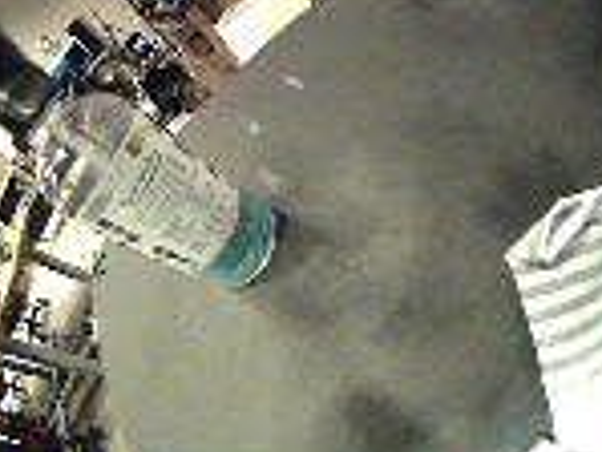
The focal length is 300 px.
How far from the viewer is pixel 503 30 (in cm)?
20.1

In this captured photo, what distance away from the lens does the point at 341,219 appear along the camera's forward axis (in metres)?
0.21

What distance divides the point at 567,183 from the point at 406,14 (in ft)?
0.89

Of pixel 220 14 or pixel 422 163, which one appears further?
pixel 220 14

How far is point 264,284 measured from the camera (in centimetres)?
22.5

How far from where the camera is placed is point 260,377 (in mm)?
195

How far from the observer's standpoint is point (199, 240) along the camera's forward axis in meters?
0.19

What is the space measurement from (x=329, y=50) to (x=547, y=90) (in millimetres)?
245

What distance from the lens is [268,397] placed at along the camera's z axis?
7.33 inches

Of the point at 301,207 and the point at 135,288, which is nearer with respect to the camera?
the point at 301,207

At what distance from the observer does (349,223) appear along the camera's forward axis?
8.10 inches

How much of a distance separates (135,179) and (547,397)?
231 mm

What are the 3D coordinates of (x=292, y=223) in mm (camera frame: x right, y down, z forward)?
(-6, -1, 234)

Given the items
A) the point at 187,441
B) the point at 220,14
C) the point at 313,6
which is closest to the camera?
the point at 187,441

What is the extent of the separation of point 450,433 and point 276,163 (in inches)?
9.54

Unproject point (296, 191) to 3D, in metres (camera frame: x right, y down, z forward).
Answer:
(-0.004, -0.028, 0.246)

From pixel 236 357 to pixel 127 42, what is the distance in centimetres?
517.7

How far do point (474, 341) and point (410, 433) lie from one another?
0.06 meters

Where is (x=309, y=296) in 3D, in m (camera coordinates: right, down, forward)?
(0.004, 0.047, 0.200)

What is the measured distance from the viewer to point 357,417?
0.495 ft

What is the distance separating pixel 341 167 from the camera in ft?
0.76

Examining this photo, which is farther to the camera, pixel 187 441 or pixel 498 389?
pixel 187 441

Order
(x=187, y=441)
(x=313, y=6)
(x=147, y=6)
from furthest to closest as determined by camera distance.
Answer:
1. (x=147, y=6)
2. (x=313, y=6)
3. (x=187, y=441)
